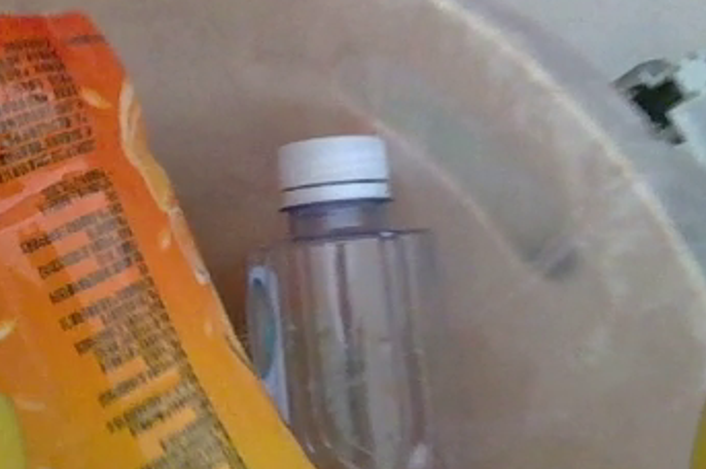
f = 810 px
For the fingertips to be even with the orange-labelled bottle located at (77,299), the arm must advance 50 millimetres.
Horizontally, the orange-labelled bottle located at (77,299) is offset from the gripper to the left.
